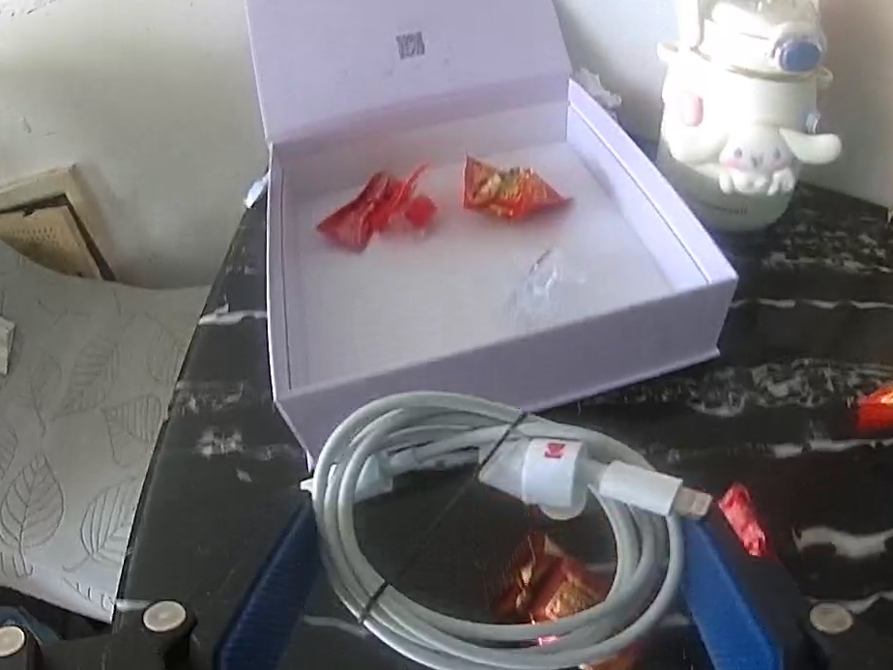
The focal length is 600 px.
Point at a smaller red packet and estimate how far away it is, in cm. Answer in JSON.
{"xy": [511, 193], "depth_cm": 37.2}
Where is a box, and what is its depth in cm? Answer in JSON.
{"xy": [399, 2], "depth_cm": 37.9}
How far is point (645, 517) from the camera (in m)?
0.11
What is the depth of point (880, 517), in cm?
24.3
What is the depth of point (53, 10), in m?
0.52
